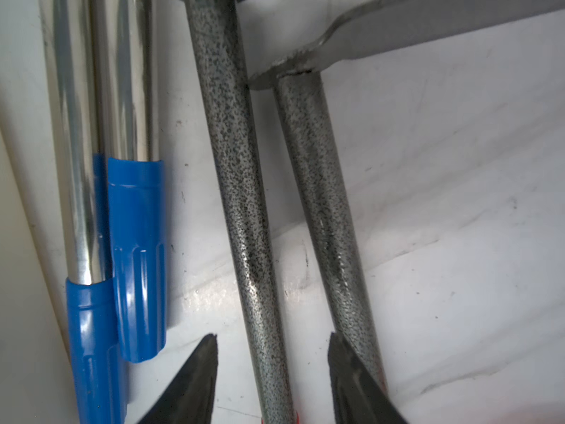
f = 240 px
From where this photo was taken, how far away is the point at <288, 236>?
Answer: around 14.2 cm
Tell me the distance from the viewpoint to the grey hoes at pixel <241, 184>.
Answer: around 10.8 cm
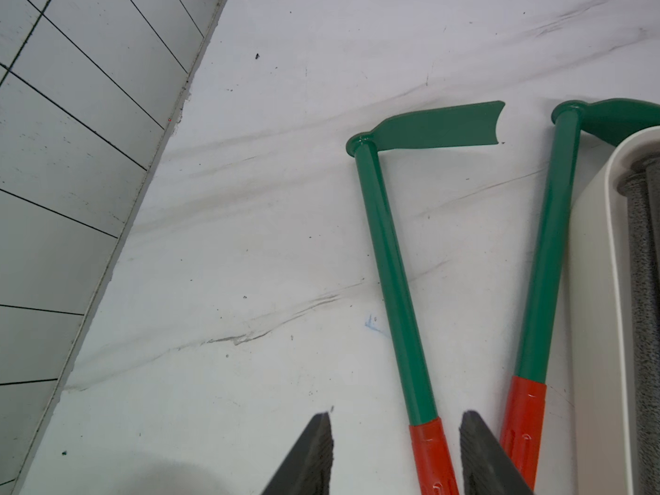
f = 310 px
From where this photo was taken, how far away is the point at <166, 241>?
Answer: around 32.0 cm
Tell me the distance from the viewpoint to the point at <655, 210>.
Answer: around 18.9 cm
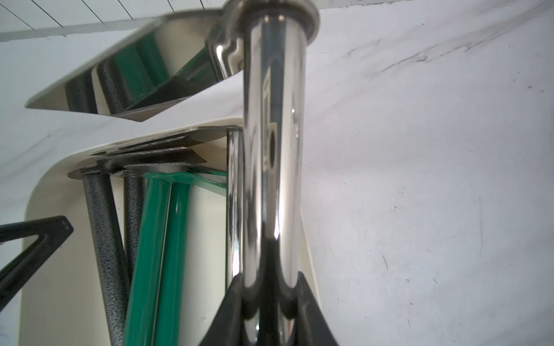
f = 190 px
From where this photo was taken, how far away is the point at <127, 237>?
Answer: around 21.1 cm
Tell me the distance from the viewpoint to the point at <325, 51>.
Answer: around 28.4 cm
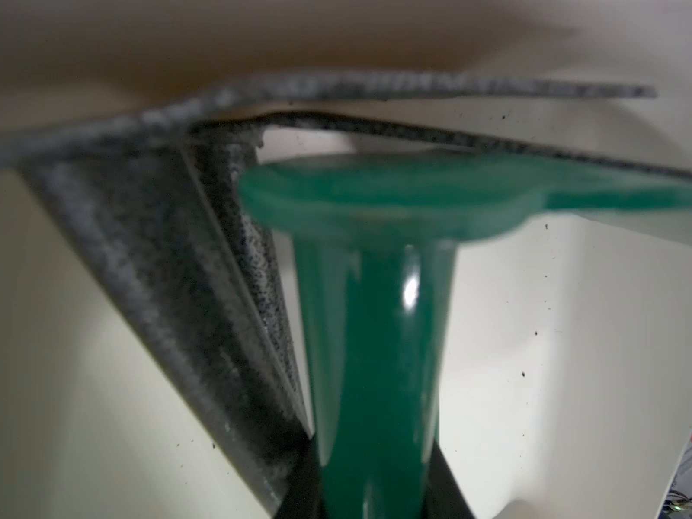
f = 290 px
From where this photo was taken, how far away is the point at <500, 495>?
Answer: around 23.8 cm
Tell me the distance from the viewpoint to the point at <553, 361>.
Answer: around 19.8 cm
